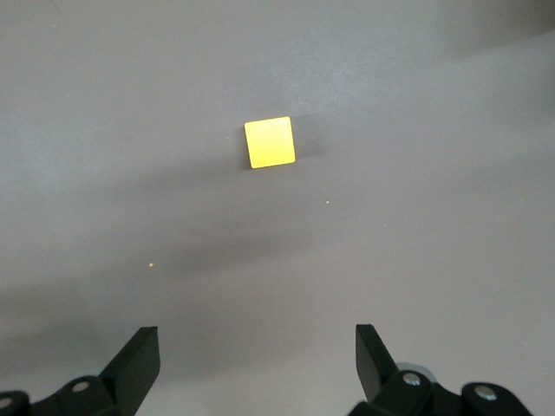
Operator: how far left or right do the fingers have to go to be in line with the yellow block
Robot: right: 3 mm
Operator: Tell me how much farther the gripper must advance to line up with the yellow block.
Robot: 216 mm
